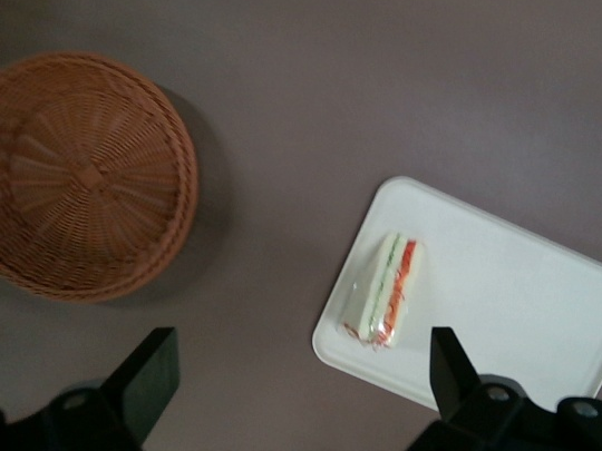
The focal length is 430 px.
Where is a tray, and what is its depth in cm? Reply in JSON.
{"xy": [541, 316], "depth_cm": 56.8}
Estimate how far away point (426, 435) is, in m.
0.083
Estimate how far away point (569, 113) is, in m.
0.548
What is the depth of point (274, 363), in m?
0.578
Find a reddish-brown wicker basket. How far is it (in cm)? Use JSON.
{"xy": [100, 167], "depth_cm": 53.8}
